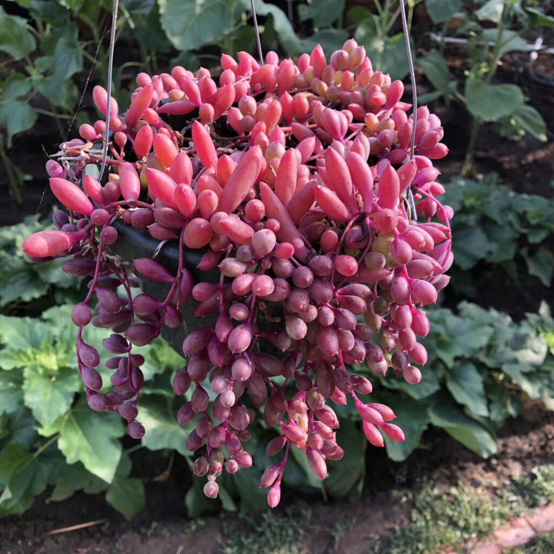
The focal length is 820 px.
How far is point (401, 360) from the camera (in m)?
0.47
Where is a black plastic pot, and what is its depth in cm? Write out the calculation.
Location: (169, 259)
Edge pixels: (87, 163), (200, 326)
Size in pixels = √((200 − 87)² + (326 − 163)²) = 198 px
Real size ≈ 11.4 cm
Distance from the camera = focal length × real size ÷ size in pixels = 820 × 11.4 ÷ 198 = 47.2 cm
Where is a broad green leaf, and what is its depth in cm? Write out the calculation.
Location: (90, 439)
Edge pixels: (66, 412), (116, 468)
Size in pixels = √((116 − 66)² + (468 − 412)²) = 75 px
Real size ≈ 7.4 cm
Distance from the camera = focal length × real size ÷ size in pixels = 820 × 7.4 ÷ 75 = 80.9 cm
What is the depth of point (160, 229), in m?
0.46
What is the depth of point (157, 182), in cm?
44.9
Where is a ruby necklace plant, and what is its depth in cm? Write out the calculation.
Location: (269, 246)
Edge pixels: (215, 495), (275, 56)
Size in pixels = √((275 − 215)² + (495 − 56)²) = 443 px
Real size ≈ 25.2 cm
Distance from the camera = focal length × real size ÷ size in pixels = 820 × 25.2 ÷ 443 = 46.6 cm
